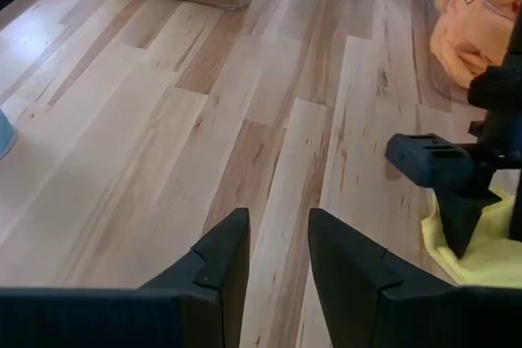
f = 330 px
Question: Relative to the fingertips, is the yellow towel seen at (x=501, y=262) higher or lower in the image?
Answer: The yellow towel seen at (x=501, y=262) is lower in the image.

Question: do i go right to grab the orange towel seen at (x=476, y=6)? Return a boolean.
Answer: true

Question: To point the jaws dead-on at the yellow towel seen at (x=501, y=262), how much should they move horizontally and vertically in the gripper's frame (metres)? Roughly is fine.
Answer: Shift 0.17m right and 0.09m down.

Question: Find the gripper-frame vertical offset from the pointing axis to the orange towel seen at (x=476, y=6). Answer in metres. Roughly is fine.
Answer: Go 0.10m up.

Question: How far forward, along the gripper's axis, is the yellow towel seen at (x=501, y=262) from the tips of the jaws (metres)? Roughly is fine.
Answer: 0.11m forward.

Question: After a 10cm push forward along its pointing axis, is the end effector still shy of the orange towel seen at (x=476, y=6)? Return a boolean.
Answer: true

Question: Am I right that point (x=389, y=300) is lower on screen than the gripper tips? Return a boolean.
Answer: True.

